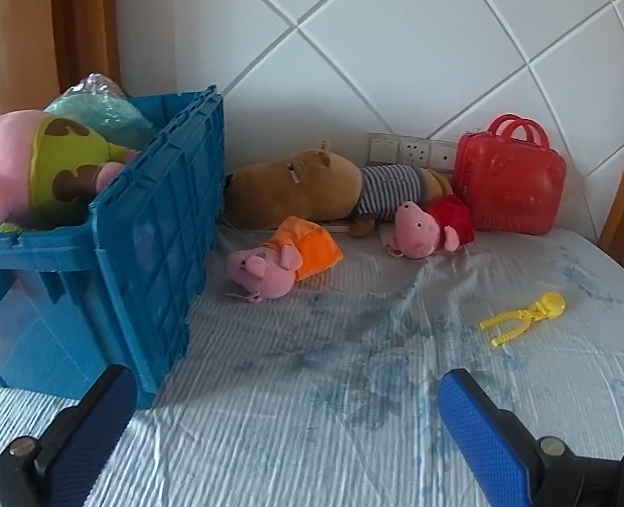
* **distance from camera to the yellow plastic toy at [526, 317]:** 584 mm.
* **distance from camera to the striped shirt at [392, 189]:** 759 mm.
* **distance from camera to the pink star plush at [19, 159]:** 244 mm.
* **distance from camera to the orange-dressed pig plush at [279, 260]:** 589 mm.
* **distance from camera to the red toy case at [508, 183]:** 753 mm.
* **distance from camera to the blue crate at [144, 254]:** 293 mm.
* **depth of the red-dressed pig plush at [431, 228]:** 701 mm.
